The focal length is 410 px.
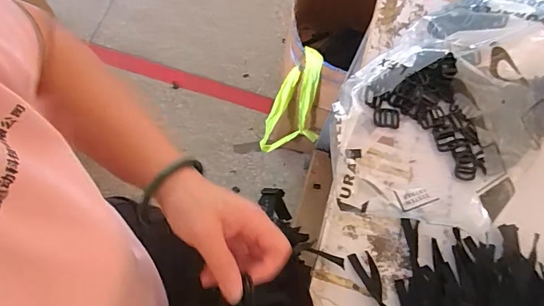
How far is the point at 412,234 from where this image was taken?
1.598 feet

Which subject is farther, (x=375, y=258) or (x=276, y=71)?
(x=276, y=71)

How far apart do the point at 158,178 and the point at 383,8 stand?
1.428ft

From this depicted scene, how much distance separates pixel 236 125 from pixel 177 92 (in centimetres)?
22.9

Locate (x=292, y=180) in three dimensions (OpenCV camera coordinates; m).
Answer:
(0.065, 0.086, 1.275)

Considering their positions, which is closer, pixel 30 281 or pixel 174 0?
pixel 30 281

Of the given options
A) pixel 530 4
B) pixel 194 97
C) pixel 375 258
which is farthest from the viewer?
pixel 194 97

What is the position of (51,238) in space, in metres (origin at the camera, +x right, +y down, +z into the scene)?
(-0.131, 0.050, 0.241)

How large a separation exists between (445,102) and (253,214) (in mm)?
349

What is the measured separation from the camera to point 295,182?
1.273 m

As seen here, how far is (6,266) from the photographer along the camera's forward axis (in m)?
0.219

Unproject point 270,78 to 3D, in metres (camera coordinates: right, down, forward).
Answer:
(-0.006, -0.249, 1.364)

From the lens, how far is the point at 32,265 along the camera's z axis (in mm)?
231

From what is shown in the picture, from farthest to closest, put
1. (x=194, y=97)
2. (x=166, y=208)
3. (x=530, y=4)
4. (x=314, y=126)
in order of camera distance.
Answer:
(x=194, y=97)
(x=314, y=126)
(x=530, y=4)
(x=166, y=208)

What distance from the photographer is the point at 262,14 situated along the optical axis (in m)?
1.478

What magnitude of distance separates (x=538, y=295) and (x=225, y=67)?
1.144 m

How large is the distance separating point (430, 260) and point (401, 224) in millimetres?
50

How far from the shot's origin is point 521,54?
1.787 feet

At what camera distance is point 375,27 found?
23.62 inches

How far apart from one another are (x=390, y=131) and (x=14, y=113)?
1.402ft

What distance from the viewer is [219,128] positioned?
1.311 metres

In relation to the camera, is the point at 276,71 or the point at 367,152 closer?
the point at 367,152

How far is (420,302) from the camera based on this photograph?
44.9 centimetres
